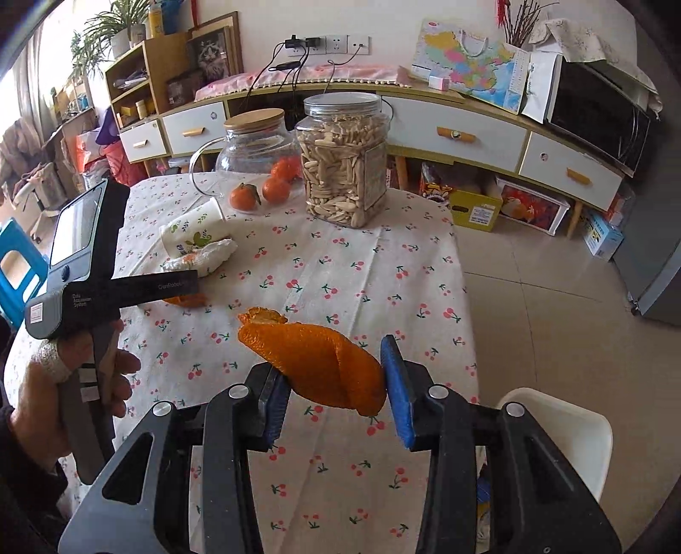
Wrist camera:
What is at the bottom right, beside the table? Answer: A white bin.
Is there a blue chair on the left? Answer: Yes, part of a blue chair is visible at the left edge.
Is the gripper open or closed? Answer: Partly open, gripping an object.
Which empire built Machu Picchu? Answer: Machu Picchu was built by the Inca Empire.
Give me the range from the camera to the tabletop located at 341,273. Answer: about 26.4 cm
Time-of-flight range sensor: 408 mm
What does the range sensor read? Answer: The time-of-flight range sensor reads 408 mm.
